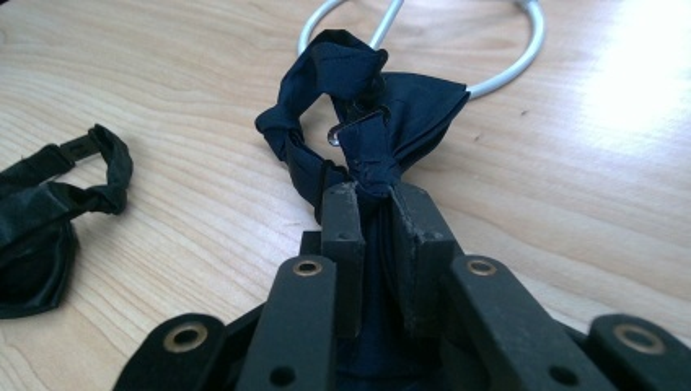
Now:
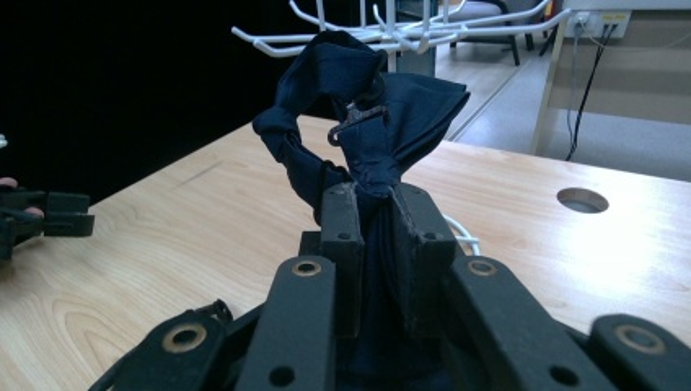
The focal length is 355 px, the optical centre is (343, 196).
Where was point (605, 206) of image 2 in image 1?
out of view
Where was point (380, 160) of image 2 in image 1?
moved
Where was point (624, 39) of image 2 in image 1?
out of view
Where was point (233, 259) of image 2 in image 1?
[138, 75]
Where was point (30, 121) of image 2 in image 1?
out of view
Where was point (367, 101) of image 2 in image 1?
moved
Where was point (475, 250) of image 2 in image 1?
[533, 10]
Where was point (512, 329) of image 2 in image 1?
on the gripper
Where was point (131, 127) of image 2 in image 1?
out of view
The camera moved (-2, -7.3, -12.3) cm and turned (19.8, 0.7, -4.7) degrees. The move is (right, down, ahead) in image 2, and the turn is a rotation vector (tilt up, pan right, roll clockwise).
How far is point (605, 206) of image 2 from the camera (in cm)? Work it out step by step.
In image 1: out of view, so can't triangulate
Depth ≈ 38.1 cm
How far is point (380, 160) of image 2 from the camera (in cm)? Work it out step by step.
In image 1: it moved, so can't triangulate
Depth ≈ 10.4 cm
